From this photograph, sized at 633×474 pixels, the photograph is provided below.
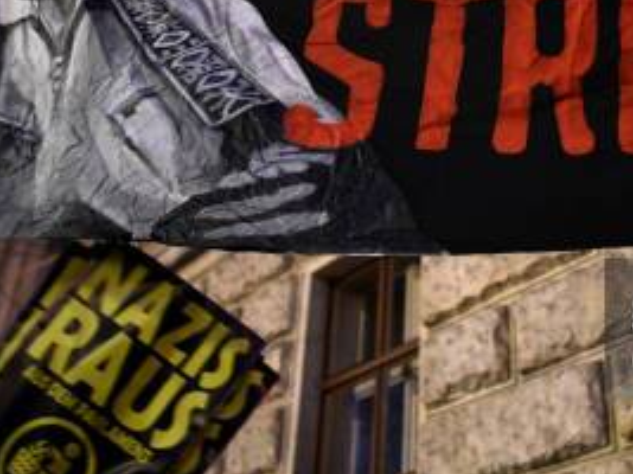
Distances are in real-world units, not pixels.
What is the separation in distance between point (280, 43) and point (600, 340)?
6.33 ft

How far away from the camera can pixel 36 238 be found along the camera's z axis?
7.08 feet

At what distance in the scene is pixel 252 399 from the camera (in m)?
2.89

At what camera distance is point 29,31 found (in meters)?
2.46

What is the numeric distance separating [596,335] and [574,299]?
0.20 meters

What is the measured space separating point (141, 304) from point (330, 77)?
1312 mm

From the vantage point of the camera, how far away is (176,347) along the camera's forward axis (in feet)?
9.61

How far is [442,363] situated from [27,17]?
2375 millimetres

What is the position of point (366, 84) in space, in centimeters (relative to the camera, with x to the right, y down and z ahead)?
(12, -35, 194)

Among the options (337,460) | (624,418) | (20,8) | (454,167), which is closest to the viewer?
(454,167)

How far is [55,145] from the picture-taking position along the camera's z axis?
2.24 meters

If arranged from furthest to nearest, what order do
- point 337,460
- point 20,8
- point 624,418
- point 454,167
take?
point 337,460, point 624,418, point 20,8, point 454,167

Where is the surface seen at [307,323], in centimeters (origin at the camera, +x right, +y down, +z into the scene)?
(-4, 50, 509)

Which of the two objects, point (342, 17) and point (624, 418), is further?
point (624, 418)

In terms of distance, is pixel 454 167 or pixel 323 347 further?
pixel 323 347

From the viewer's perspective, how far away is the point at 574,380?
3302mm

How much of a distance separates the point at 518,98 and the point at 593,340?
71.2 inches

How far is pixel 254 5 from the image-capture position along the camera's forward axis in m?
2.18

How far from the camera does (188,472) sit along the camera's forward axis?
2.79 meters

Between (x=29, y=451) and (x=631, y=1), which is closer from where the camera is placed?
(x=631, y=1)

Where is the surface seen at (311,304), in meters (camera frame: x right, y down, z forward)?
(-0.01, 0.40, 5.15)

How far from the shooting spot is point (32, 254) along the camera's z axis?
37.3 ft

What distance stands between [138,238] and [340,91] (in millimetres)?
550
